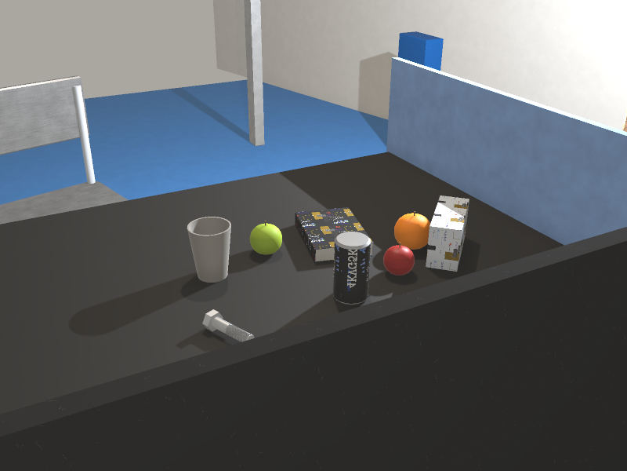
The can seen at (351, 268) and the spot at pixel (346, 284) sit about 0.04 m from each other.
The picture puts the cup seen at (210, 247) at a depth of 1.25 m.
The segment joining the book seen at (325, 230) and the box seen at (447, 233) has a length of 0.27 m.
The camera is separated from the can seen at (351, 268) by 1.19 m.
